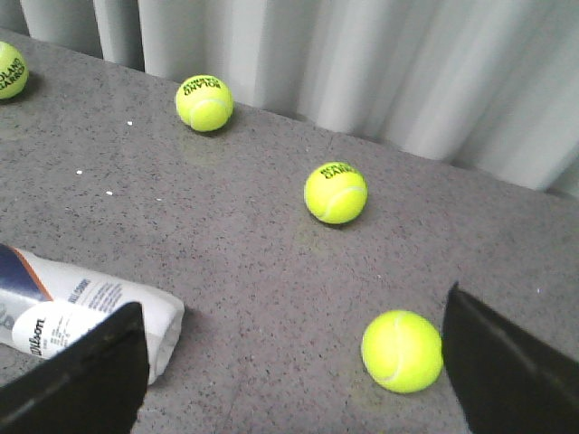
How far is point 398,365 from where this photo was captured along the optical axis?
35.3 centimetres

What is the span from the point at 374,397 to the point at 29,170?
0.424 m

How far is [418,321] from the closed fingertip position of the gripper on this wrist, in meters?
0.285

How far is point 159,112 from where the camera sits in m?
0.583

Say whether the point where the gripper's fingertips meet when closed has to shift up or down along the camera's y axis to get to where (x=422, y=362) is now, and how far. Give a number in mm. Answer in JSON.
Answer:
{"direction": "down", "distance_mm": 91}

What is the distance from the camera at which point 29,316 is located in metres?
0.323

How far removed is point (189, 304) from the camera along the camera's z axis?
1.367ft

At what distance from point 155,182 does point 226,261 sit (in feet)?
0.436

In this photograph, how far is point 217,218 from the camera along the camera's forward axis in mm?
486

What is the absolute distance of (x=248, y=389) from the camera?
37.6cm

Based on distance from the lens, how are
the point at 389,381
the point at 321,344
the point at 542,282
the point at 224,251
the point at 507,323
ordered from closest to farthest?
1. the point at 507,323
2. the point at 389,381
3. the point at 321,344
4. the point at 224,251
5. the point at 542,282

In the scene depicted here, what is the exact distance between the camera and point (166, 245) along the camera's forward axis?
455 millimetres

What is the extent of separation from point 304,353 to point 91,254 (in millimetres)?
225

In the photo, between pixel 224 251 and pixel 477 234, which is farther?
pixel 477 234

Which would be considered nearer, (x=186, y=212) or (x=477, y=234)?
(x=186, y=212)

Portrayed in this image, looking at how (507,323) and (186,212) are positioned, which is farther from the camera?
(186,212)

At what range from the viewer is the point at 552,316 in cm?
46.9

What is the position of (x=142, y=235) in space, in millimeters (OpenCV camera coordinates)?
(-148, 30, 458)

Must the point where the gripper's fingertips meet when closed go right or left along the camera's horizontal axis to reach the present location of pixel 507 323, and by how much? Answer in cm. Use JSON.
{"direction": "right", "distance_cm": 4.4}

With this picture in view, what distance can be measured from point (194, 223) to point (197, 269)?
2.28 inches

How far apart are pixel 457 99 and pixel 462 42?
0.069 m

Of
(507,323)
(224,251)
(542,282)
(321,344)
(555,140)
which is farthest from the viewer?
(555,140)

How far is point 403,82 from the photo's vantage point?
1.823 feet

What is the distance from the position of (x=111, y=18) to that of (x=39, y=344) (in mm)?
433

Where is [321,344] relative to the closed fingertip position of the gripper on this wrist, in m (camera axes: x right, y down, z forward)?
(0.029, 0.095, 0.294)

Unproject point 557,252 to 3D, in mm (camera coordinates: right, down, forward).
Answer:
(319, 54, 529)

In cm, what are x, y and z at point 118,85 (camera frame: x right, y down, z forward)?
(-22.7, -16.3, 60.5)
